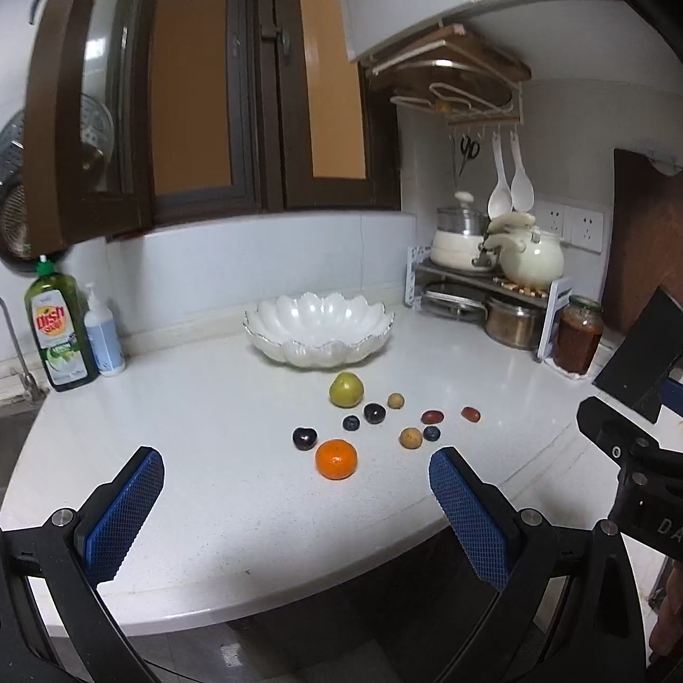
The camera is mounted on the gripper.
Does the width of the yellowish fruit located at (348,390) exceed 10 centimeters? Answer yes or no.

no

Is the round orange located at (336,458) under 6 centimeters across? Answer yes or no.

yes

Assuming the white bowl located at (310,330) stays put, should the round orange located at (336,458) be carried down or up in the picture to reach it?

up

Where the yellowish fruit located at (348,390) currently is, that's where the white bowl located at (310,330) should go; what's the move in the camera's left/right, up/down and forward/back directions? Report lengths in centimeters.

right by 3.9 centimeters / down by 9.8 centimeters / back by 25.4 centimeters

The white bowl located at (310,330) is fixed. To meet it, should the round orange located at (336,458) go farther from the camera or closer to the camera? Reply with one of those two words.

farther

